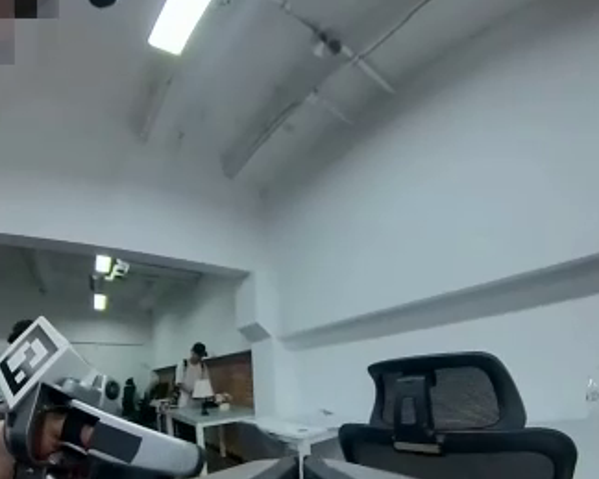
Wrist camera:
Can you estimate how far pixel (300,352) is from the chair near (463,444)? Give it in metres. 2.0 m
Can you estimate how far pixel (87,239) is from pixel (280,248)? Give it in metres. 1.6 m
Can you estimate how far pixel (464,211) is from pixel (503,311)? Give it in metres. 0.5 m
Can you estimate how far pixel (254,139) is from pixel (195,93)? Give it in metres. 0.6 m
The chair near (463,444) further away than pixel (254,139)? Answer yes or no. no
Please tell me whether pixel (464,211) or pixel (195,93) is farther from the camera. pixel (195,93)
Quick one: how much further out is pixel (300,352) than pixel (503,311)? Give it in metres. 1.1 m
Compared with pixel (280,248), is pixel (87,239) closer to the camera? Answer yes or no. yes
